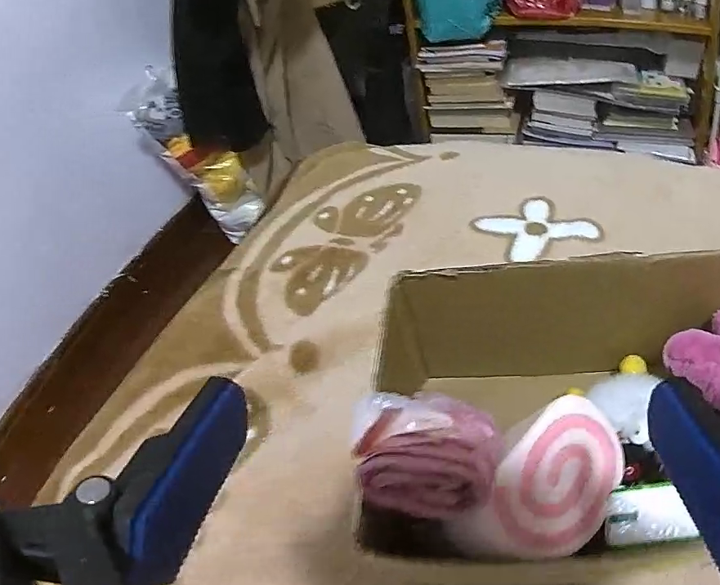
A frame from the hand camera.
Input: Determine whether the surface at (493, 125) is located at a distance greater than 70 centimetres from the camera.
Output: Yes
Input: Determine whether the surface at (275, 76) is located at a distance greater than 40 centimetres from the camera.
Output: Yes
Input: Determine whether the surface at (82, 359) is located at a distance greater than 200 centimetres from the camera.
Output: No
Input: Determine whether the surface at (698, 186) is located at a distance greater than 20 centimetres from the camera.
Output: Yes
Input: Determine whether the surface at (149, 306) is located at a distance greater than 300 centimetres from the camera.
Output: No
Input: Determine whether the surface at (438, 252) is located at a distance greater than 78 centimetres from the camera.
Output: No
